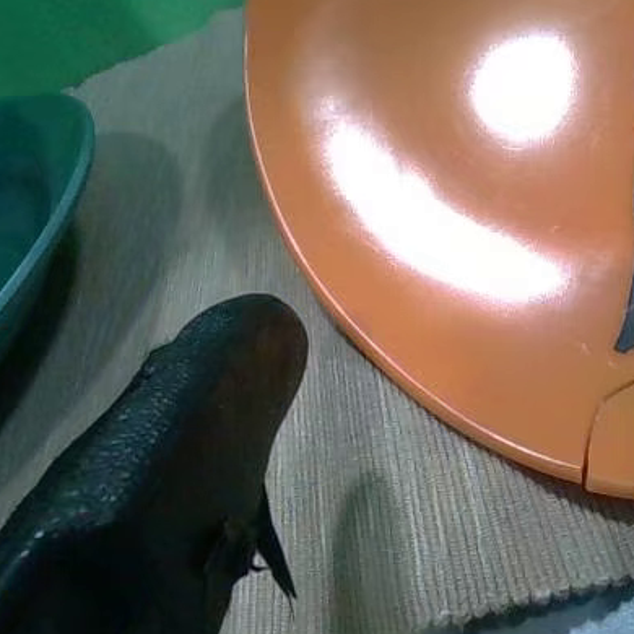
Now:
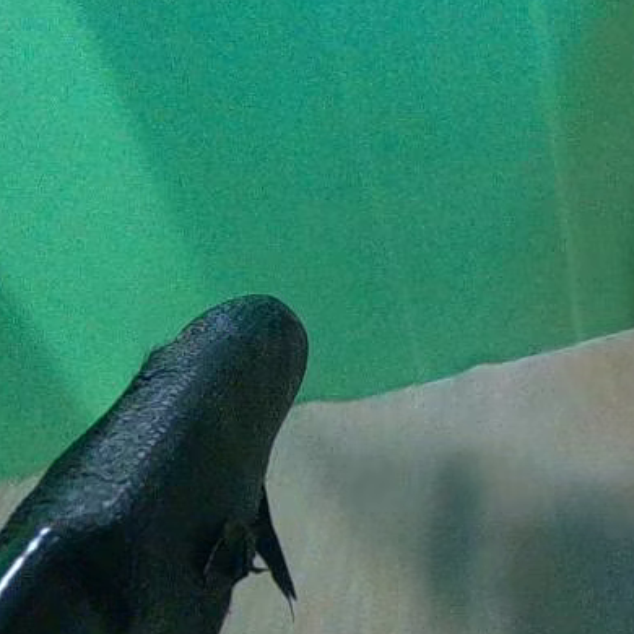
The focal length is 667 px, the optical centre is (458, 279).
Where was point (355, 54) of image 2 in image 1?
out of view
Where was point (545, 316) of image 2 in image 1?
out of view
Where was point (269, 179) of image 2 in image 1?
out of view
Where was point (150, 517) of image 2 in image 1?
on the gripper
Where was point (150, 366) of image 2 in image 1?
on the gripper
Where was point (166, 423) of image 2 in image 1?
on the gripper
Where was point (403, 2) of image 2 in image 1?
out of view
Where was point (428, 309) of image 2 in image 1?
out of view
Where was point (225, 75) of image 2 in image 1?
out of view
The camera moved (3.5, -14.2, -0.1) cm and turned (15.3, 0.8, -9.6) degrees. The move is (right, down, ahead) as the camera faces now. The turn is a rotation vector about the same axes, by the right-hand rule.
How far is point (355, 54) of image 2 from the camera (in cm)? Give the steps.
Same point in image 1: out of view, so can't triangulate
Depth ≈ 29.0 cm
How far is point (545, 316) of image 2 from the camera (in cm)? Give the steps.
Same point in image 1: out of view, so can't triangulate
Depth ≈ 36.5 cm
